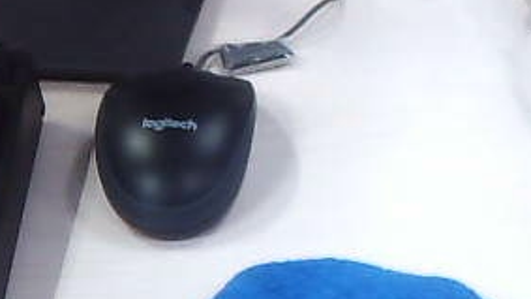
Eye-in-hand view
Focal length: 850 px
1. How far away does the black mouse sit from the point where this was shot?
Looks like 32.4 centimetres.
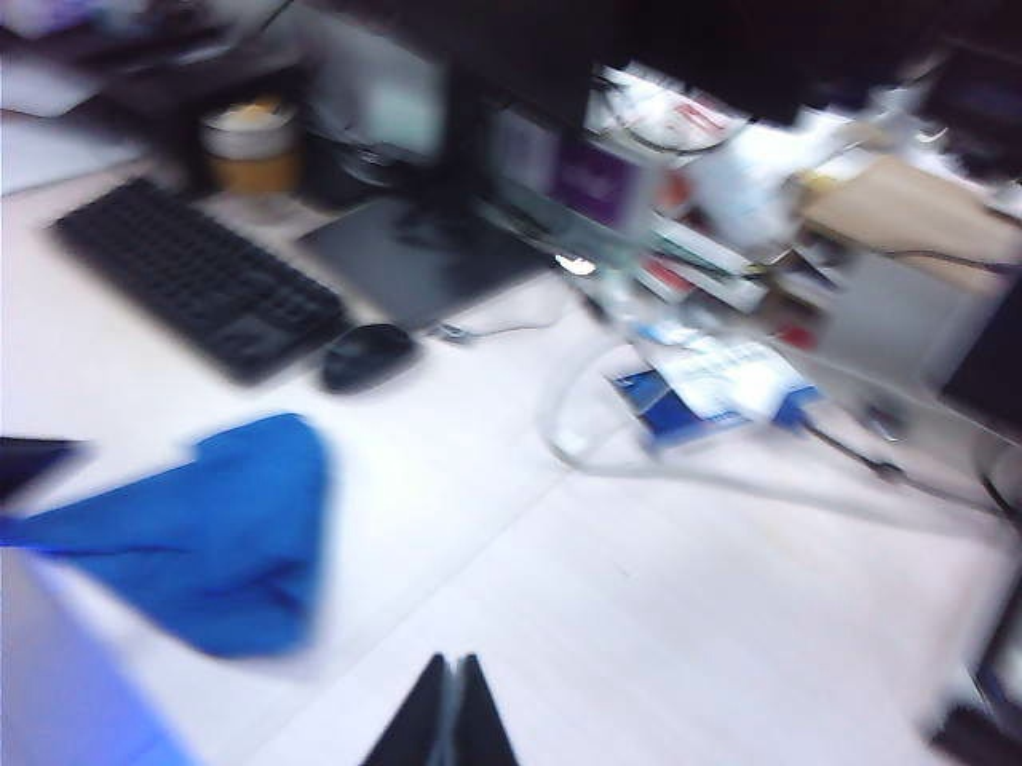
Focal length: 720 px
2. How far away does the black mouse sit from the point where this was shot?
Looks like 69.1 centimetres.
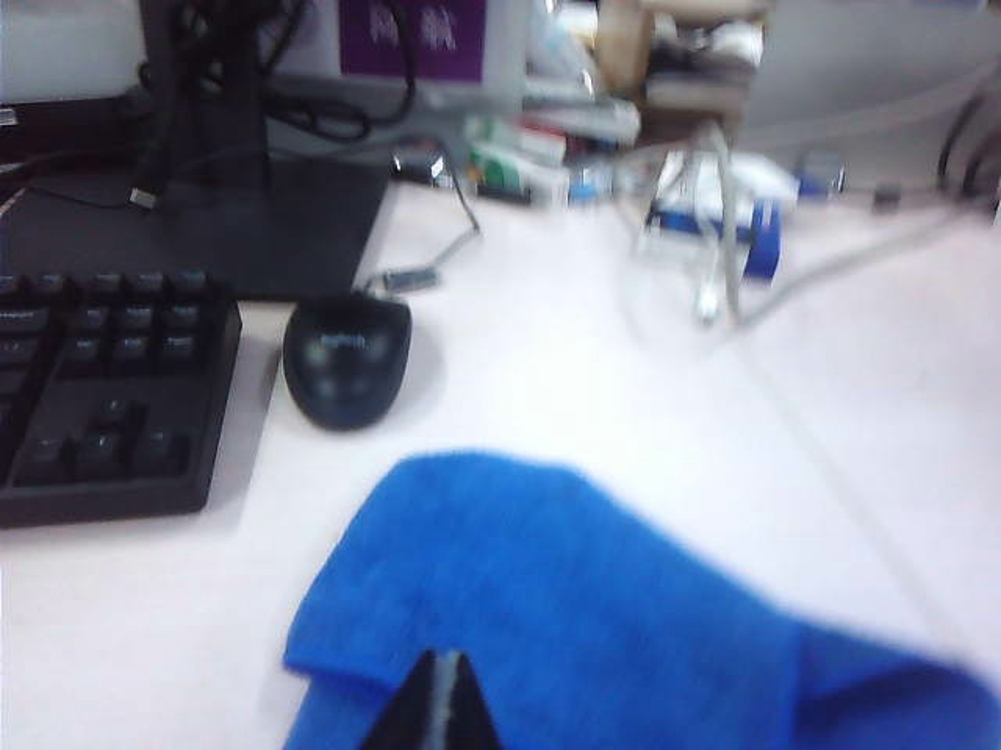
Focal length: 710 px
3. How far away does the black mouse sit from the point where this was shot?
Looks like 33.4 centimetres.
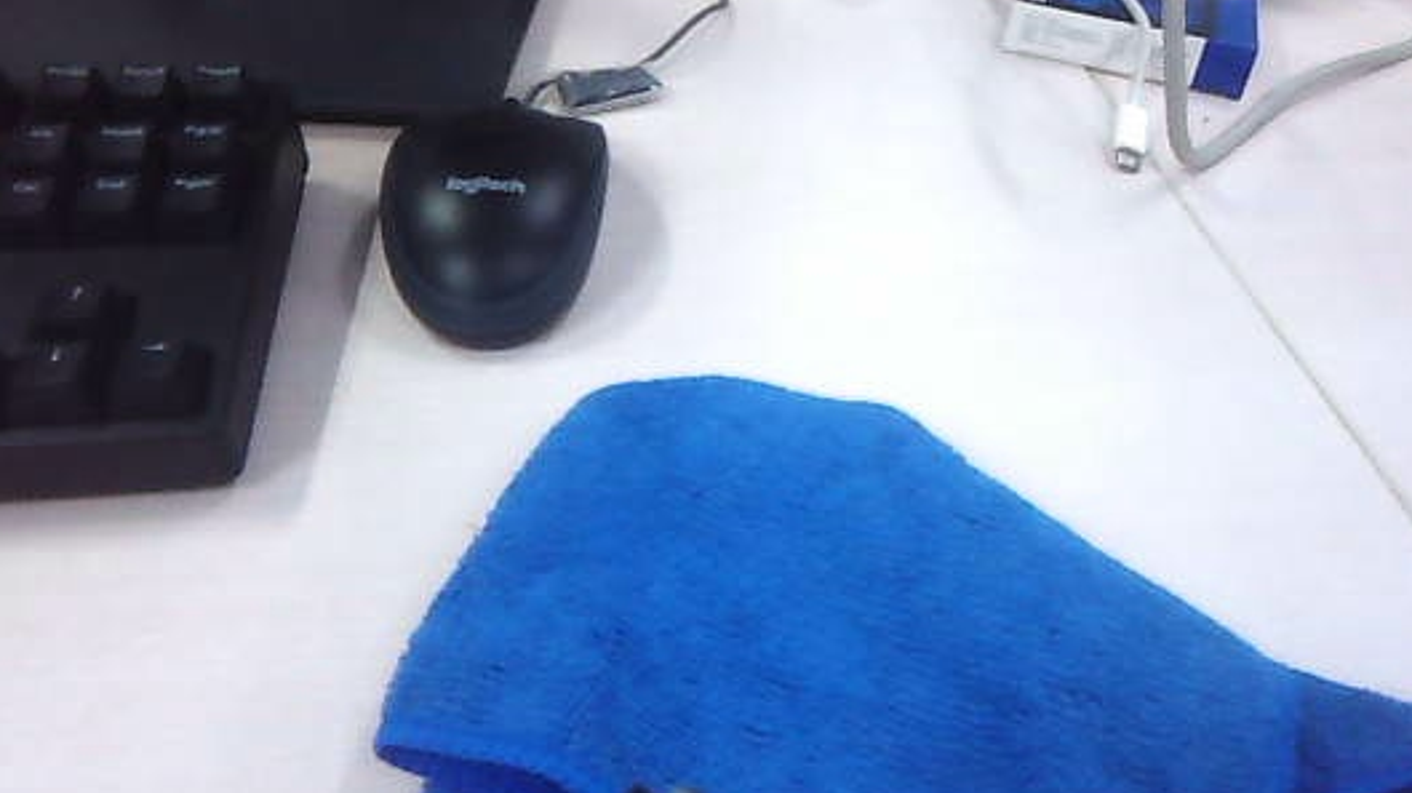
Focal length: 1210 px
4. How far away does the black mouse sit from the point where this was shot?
Looks like 32.4 centimetres.
